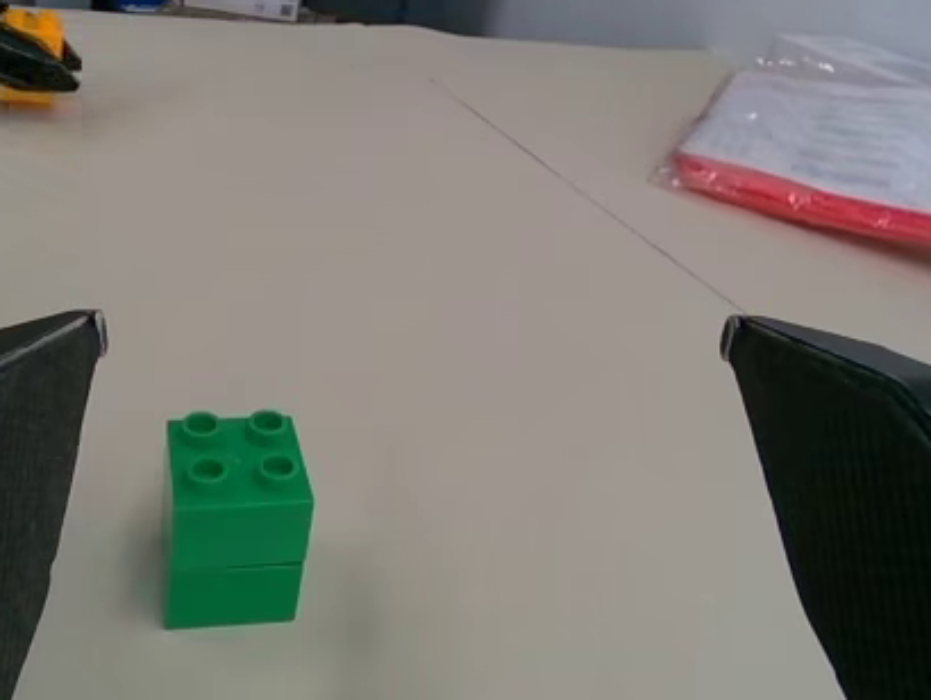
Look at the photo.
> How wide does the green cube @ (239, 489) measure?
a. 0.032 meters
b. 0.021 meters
a.
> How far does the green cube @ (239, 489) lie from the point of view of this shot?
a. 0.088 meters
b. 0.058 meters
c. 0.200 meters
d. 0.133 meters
c.
